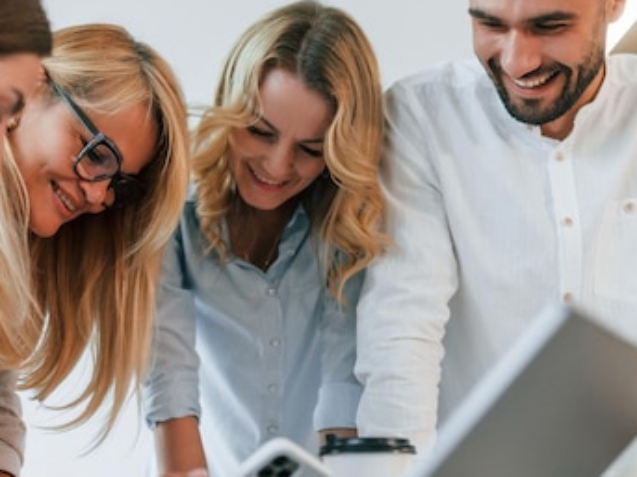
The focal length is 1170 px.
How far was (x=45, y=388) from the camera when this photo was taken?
1.66 metres

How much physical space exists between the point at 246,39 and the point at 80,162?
0.42m

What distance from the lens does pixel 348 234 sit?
5.74 feet

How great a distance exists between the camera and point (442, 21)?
9.27 ft

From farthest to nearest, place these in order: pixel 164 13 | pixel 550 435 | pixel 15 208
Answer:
1. pixel 164 13
2. pixel 15 208
3. pixel 550 435

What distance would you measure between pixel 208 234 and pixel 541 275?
0.52m

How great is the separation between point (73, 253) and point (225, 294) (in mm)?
275

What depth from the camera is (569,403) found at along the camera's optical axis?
0.72 metres

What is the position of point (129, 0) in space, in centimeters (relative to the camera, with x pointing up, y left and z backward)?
(56, 44, -278)

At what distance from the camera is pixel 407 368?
158 centimetres

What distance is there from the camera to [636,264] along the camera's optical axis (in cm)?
176

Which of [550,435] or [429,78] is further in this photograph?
[429,78]

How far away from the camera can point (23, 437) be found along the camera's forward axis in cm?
172

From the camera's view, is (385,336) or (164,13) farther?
(164,13)

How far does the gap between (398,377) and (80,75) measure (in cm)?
59

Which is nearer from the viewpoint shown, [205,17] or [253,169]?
[253,169]

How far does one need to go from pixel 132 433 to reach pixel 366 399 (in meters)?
1.12

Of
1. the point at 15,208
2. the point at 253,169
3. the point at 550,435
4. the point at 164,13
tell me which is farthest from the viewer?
the point at 164,13

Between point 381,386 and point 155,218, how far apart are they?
1.31ft

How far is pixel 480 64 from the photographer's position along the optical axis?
1874 millimetres

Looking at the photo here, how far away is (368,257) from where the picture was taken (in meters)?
1.73

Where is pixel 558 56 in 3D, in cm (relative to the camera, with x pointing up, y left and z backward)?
(26, -34, -168)

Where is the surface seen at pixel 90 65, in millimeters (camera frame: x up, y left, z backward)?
(234, 310, -1608)
